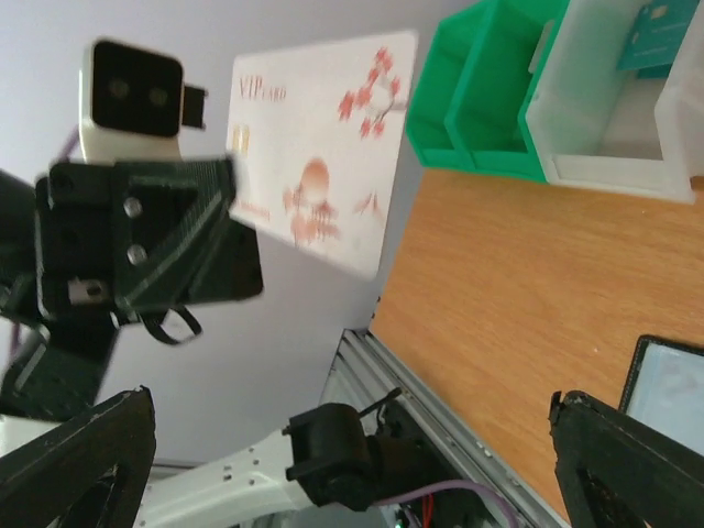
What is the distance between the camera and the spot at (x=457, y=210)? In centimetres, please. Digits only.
54.6
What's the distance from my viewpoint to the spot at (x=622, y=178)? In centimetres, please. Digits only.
30.3
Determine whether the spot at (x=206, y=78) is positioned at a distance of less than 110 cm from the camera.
yes
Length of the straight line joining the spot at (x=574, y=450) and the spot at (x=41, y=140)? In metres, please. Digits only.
0.667
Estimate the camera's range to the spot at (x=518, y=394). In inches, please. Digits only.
15.2
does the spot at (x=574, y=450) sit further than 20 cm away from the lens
no
